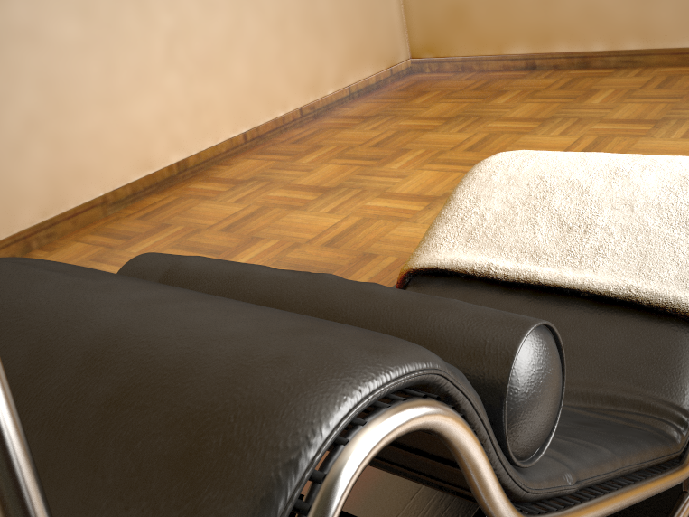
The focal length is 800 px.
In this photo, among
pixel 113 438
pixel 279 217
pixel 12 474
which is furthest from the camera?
pixel 279 217

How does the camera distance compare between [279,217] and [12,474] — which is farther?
[279,217]

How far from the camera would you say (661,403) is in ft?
3.91

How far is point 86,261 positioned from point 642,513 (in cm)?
224

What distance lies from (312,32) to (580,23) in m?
1.56

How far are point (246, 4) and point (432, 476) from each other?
3691mm

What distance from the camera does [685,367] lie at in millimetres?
1221

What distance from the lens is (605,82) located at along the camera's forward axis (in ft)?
13.8

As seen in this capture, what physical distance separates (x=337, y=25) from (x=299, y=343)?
4.33 metres

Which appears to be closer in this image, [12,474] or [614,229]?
[12,474]

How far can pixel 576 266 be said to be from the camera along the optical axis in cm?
140

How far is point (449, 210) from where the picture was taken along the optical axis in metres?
1.65

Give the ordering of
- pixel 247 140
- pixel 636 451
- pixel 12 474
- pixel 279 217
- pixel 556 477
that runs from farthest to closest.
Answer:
pixel 247 140 → pixel 279 217 → pixel 636 451 → pixel 556 477 → pixel 12 474

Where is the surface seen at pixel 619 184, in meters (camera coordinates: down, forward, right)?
(-0.14, 1.52, 0.52)

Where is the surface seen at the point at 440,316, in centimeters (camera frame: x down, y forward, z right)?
(5, 76, 9)

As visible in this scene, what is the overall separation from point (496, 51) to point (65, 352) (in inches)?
183

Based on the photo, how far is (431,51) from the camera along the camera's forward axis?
5.18 metres

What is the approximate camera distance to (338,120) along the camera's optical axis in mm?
4441

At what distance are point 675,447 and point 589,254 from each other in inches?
15.3

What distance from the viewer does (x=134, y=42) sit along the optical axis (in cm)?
353

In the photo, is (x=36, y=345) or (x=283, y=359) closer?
(x=283, y=359)

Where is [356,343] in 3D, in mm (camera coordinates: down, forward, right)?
(59, 568, 8)

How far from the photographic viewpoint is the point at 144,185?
3.68 metres
